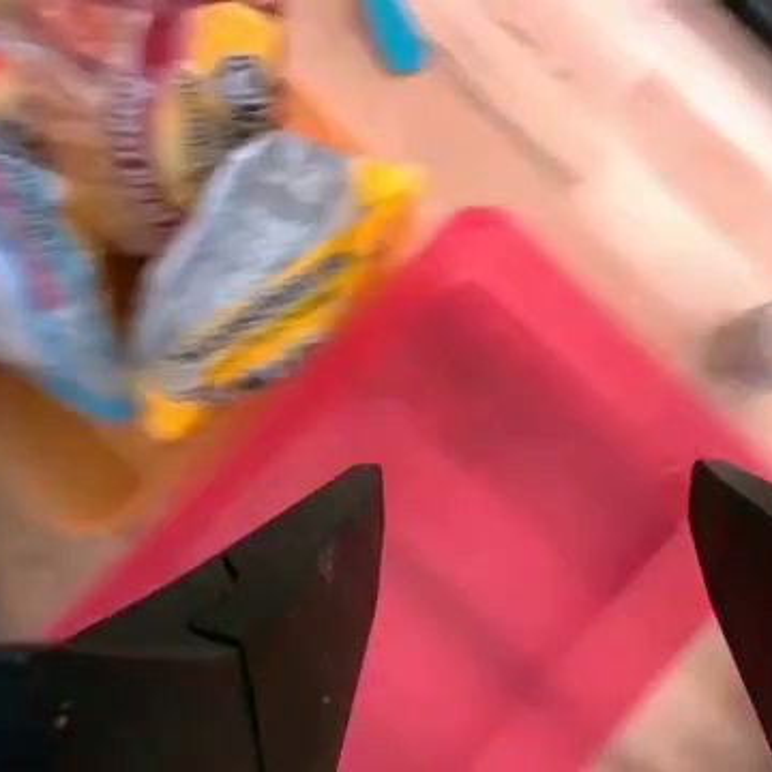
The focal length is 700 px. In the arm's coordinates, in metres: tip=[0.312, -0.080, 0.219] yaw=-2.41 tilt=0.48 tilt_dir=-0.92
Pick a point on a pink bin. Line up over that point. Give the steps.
Pink bin: pixel (513, 474)
Spot straight below the gripper: (488, 482)
Offset right in the image ≈ 0.012 m
Offset up in the image ≈ 0.004 m
Image right, in the arm's axes = (cos(yaw), sin(yaw)) = (cos(-2.41), sin(-2.41)) = (-0.744, -0.668)
Image up, in the arm's axes = (-sin(yaw), cos(yaw)) = (0.668, -0.744)
Move = offset right · image right + offset up · image up = 0.012 · (-0.744, -0.668) + 0.004 · (0.668, -0.744) = (-0.006, -0.011) m
Target = tip + move = (0.312, -0.080) + (-0.006, -0.011) = (0.306, -0.091) m
Distance to move = √((-0.006)² + (-0.011)²) = 0.013 m
Lined up already (within 0.02 m)? 0.013 < 0.02, so yes
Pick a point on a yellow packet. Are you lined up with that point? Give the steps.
Yellow packet: pixel (264, 269)
Spot straight below the gripper: (488, 482)
Offset right in the image ≈ -0.087 m
Offset up in the image ≈ 0.080 m
Image right, in the arm's axes = (cos(yaw), sin(yaw)) = (cos(-2.41), sin(-2.41)) = (-0.744, -0.668)
Image up, in the arm's axes = (-sin(yaw), cos(yaw)) = (0.668, -0.744)
Move = offset right · image right + offset up · image up = -0.087 · (-0.744, -0.668) + 0.080 · (0.668, -0.744) = (0.118, -0.001) m
Target = tip + move = (0.312, -0.080) + (0.118, -0.001) = (0.430, -0.081) m
Distance to move = √(0.118² + (-0.001)²) = 0.118 m
Lined up (within 0.02 m)? 0.118 ≥ 0.02, so no
